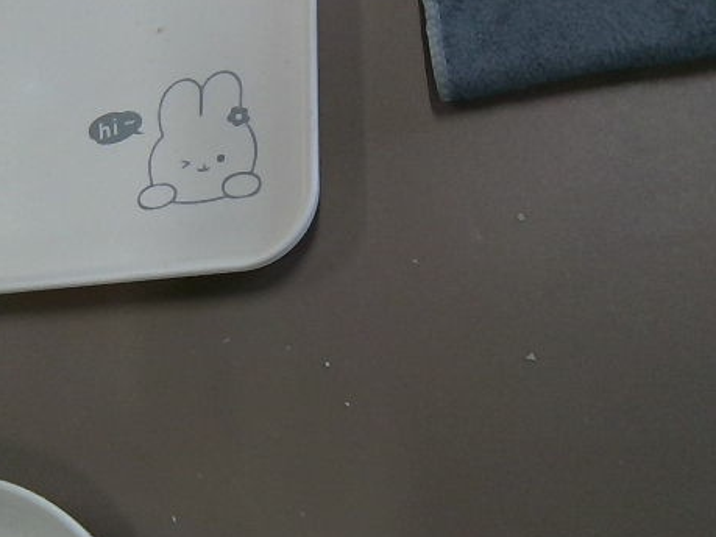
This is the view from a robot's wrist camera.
Question: How far into the scene is the spot at pixel (211, 334), counting from the camera?
Answer: 307 mm

Question: Can you tell how far the spot at pixel (415, 53) is from the camera?
Answer: 316 mm

Question: Quick one: depth of the spot at pixel (300, 334)?
Answer: 297 mm

Question: Can you measure the spot at pixel (353, 205) to the spot at pixel (415, 53)?
Answer: 72 mm

Question: Camera-to-spot at pixel (25, 500) range?
Answer: 277 mm

Question: How far apart, point to point, are the spot at pixel (25, 500) and the spot at pixel (262, 209)?
Answer: 151 mm

